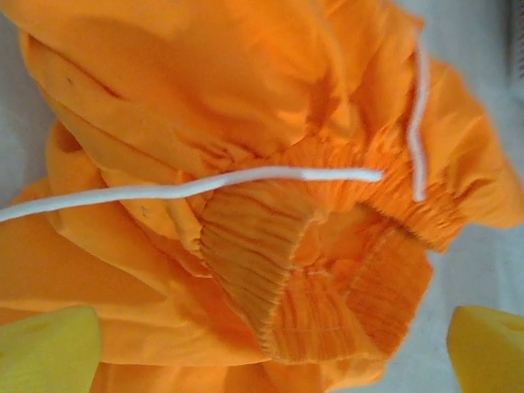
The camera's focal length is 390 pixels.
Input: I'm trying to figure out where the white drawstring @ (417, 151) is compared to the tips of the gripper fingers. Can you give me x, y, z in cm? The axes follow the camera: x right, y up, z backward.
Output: (8.9, 5.3, -14.7)
